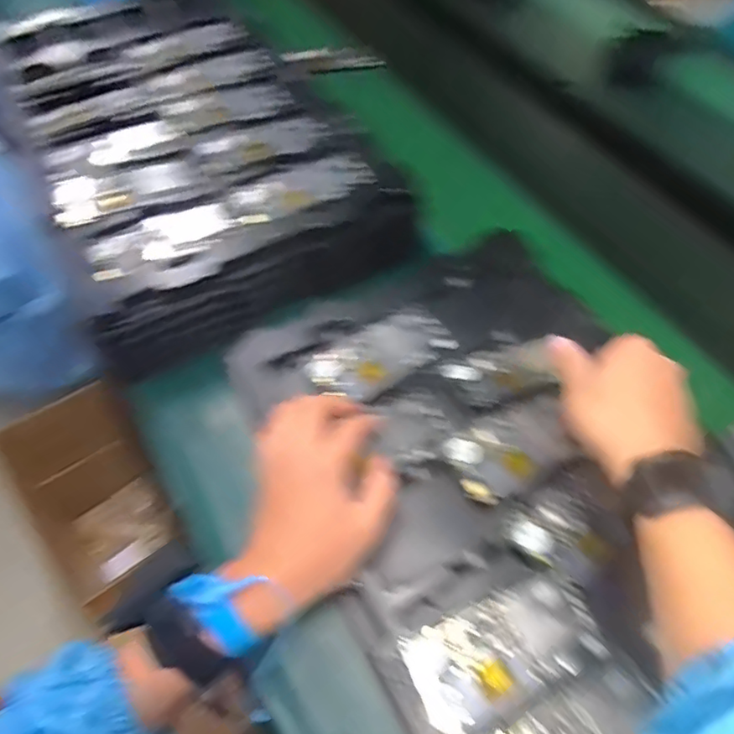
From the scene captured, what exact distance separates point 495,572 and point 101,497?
0.991 metres

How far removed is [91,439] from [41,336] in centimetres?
19.9

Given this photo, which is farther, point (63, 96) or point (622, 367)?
point (63, 96)

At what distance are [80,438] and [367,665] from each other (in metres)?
0.851

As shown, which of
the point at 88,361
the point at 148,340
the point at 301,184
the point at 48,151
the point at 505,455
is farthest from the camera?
the point at 88,361

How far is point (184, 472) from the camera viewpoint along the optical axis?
57.2 cm

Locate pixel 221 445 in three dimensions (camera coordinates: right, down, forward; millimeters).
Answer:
(-137, 75, 565)

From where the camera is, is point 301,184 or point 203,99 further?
point 203,99

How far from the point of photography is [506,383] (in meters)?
0.491

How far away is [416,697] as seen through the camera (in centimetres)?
36.8

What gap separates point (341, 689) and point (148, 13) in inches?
33.83

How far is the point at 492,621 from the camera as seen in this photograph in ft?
1.286

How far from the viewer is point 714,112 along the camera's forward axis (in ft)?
2.945

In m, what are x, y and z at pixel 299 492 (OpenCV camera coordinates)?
(-0.048, 0.092, 0.422)

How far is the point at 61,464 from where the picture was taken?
3.594ft

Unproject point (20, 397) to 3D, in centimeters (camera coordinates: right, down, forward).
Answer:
(-67.6, 6.2, 119.1)

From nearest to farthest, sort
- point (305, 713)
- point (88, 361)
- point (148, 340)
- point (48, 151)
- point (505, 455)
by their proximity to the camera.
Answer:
1. point (305, 713)
2. point (505, 455)
3. point (148, 340)
4. point (48, 151)
5. point (88, 361)

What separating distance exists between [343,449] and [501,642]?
0.175 meters

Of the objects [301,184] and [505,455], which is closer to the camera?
[505,455]

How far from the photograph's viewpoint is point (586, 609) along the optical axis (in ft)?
1.302

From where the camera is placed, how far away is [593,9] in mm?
1354

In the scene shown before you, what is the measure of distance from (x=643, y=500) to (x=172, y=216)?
489mm

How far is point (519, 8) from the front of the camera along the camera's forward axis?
1.366 m
